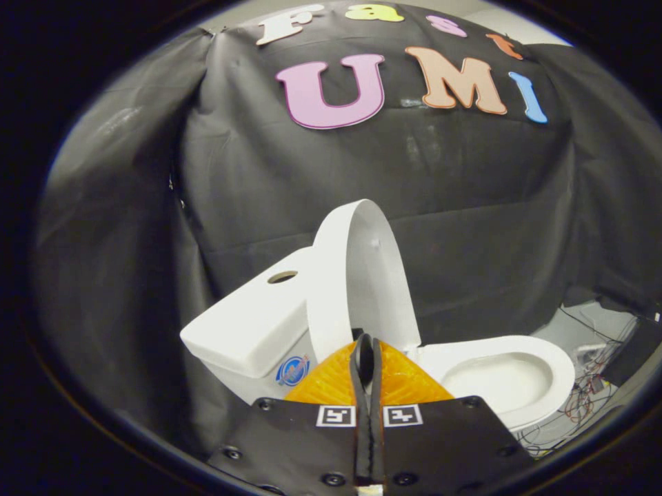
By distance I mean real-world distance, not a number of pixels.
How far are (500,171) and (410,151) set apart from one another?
331 millimetres

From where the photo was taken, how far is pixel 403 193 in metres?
0.593

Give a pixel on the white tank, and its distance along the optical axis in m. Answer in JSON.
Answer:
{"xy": [249, 324], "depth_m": 0.199}

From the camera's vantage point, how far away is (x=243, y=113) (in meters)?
0.522

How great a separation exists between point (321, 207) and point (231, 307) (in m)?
0.427

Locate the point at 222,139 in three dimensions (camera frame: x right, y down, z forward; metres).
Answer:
(-0.339, -0.364, 0.540)

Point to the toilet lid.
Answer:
(357,276)

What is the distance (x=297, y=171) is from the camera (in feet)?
1.897

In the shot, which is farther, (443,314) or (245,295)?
(443,314)

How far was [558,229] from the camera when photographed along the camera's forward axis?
1.936ft

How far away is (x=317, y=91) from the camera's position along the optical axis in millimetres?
492

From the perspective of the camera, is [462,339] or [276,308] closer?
[276,308]

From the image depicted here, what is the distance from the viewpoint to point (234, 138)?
1.784 ft

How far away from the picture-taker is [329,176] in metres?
0.583

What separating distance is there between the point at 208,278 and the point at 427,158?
0.743 metres

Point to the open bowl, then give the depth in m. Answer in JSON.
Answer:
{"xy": [533, 354], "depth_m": 0.287}

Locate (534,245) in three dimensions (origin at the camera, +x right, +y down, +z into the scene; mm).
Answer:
(782, -22, 615)

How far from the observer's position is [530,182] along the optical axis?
551 mm

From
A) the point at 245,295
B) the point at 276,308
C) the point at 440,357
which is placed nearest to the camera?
the point at 276,308

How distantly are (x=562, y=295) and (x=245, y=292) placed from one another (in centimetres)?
133.3
